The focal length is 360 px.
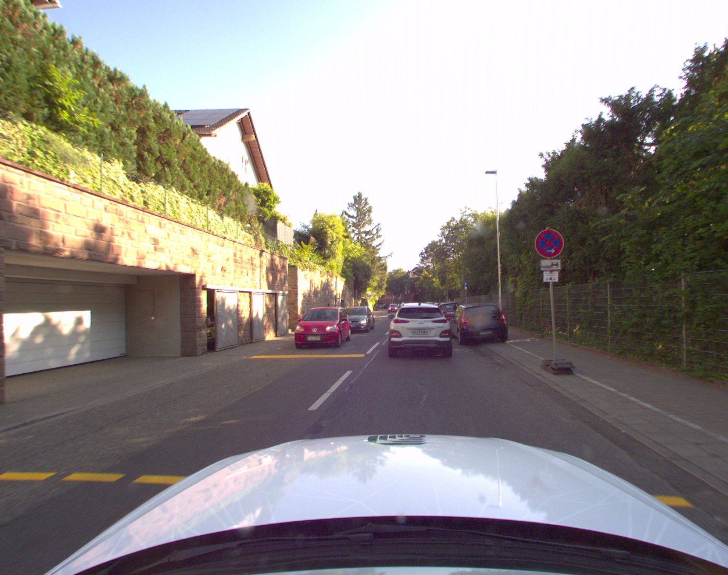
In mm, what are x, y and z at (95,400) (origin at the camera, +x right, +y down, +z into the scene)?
(-4502, 1891, 6343)

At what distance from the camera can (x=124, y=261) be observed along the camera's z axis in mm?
8681

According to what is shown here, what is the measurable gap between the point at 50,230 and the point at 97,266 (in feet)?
6.97

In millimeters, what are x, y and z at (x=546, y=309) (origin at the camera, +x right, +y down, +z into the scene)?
(7835, 952, 14654)

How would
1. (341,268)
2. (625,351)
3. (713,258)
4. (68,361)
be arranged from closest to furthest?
(713,258)
(625,351)
(68,361)
(341,268)

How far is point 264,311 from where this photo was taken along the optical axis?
15.8 meters

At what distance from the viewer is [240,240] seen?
47.0 ft

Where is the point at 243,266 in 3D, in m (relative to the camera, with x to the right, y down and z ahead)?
(-4.59, -0.77, 14.29)

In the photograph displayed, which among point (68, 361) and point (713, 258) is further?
point (68, 361)

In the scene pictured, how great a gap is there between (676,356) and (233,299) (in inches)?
506

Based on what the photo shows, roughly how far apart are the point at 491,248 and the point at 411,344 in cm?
1910

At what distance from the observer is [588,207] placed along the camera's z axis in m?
10.9

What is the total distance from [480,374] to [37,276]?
10279 mm

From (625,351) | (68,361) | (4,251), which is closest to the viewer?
(4,251)

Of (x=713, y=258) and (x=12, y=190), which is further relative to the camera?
(x=12, y=190)

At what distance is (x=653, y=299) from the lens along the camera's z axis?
7218 millimetres

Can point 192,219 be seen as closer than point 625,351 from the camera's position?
No

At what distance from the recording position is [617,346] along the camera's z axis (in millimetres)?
8493

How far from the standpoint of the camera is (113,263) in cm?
845

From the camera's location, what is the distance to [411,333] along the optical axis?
934 cm

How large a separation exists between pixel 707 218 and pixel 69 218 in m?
12.0

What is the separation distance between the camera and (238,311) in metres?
13.7

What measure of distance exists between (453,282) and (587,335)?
113 ft
